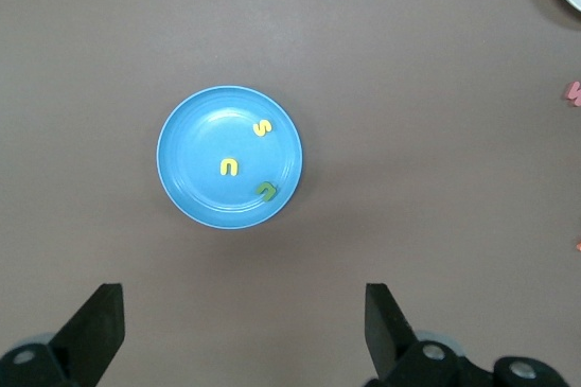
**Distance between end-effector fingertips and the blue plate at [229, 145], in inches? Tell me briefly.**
Around 16.5 inches to the blue plate.

